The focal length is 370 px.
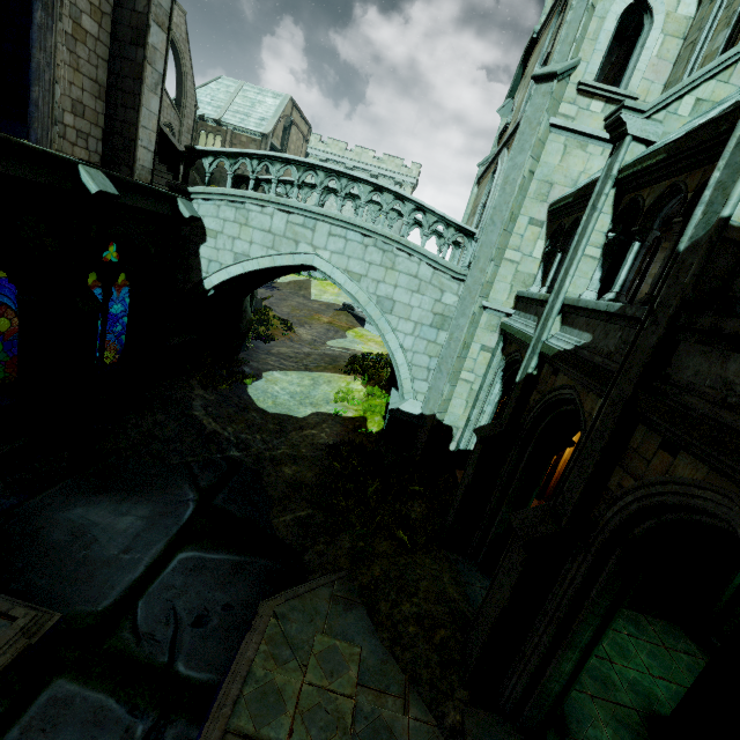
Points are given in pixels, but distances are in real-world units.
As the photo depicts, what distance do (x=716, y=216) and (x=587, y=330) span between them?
2547 millimetres

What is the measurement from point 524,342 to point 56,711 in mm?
9824

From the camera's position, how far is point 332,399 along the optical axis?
15.3 metres

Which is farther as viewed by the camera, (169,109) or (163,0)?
(169,109)

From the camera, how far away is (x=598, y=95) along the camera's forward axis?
9164mm

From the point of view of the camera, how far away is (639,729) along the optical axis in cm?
595

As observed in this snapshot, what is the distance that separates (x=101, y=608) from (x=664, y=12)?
16.7 m

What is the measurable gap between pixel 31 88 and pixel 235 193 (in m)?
4.93

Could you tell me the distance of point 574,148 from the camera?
9531 mm

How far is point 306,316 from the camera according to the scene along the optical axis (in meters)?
31.6

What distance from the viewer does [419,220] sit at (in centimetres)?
1354

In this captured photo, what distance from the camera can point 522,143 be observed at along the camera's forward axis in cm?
941

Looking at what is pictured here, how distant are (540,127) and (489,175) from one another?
197 inches

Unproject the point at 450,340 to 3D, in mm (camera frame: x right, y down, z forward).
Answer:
(2359, -865, 10859)

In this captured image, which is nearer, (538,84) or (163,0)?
(538,84)

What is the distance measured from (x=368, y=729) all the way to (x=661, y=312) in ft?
21.5

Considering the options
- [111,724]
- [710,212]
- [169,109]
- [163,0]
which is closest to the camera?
[710,212]

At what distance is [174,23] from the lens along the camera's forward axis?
102ft

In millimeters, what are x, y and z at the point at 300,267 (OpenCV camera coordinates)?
(-2140, -3131, 11320)

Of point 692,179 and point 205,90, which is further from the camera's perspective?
point 205,90

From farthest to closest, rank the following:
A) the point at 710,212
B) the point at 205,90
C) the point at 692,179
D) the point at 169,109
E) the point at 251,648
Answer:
1. the point at 205,90
2. the point at 169,109
3. the point at 251,648
4. the point at 692,179
5. the point at 710,212

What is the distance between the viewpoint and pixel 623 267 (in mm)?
6113

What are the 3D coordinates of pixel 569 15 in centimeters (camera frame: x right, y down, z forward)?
(481, -854, 891)
